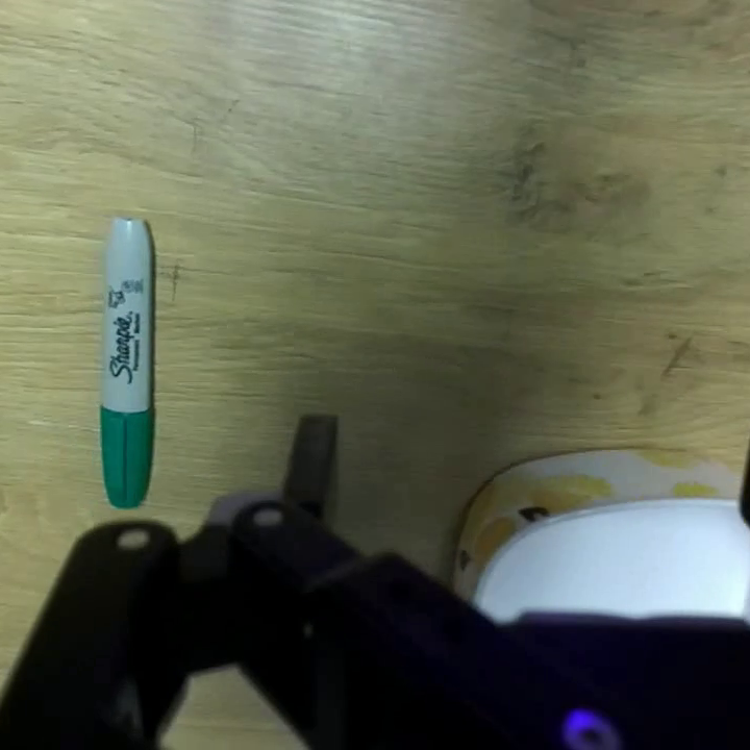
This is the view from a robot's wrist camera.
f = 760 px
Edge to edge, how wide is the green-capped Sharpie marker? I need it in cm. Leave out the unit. 2.2
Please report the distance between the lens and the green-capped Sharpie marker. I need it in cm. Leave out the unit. 33.2
